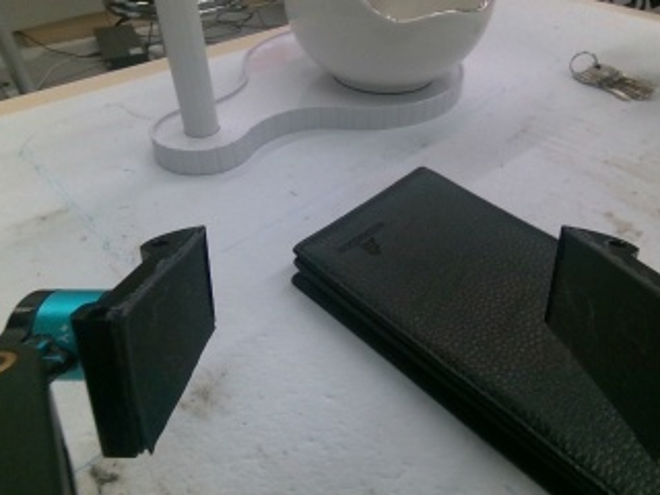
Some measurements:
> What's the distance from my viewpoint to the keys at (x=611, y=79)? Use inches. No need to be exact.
~14 in
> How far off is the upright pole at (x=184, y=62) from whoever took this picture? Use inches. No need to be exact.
~9 in
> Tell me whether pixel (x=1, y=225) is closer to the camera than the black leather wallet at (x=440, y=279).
no
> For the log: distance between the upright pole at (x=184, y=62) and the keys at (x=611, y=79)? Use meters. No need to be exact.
~0.34 m
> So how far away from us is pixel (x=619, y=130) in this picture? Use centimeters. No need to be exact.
~30 cm
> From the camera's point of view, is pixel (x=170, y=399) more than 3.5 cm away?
yes
